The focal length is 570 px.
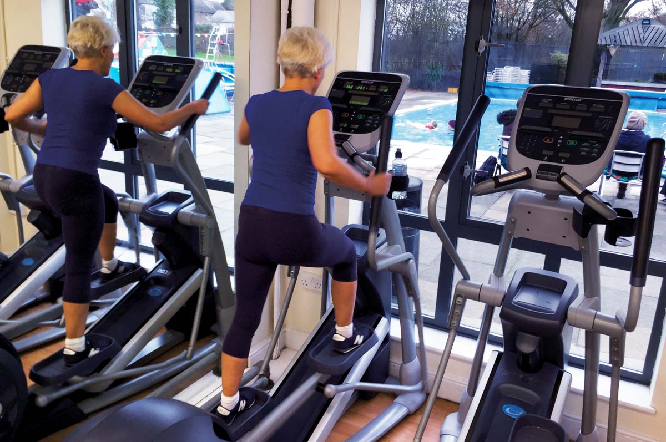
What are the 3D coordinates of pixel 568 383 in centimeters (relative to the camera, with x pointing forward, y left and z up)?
(231, -95, -66)

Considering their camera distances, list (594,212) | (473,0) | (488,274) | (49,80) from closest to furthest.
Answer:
(594,212), (49,80), (473,0), (488,274)

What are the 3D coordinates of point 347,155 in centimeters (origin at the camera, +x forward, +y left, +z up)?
(234, -6, 27)

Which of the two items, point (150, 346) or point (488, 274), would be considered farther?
point (488, 274)

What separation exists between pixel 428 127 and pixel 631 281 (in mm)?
1580

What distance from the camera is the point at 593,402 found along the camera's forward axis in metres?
2.30

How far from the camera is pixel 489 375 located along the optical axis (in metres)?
2.42

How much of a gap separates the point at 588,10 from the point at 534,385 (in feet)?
5.48

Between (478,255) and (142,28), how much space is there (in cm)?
247

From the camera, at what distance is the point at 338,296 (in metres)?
2.48

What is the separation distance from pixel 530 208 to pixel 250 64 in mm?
1498

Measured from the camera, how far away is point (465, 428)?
7.40 ft

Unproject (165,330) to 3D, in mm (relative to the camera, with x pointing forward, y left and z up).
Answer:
(3322, 971, -634)

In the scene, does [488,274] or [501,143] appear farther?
[488,274]

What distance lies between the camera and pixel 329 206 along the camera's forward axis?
2.71 m

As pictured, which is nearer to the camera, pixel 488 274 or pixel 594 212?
pixel 594 212

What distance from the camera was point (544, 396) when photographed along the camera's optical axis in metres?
2.27

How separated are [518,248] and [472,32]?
3.74ft

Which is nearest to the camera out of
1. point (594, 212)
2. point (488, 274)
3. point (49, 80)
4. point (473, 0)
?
point (594, 212)

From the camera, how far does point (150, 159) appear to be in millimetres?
2871

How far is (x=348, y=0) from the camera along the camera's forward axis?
114 inches

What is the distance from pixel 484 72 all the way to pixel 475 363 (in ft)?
4.73

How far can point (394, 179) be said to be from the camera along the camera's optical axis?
7.24ft
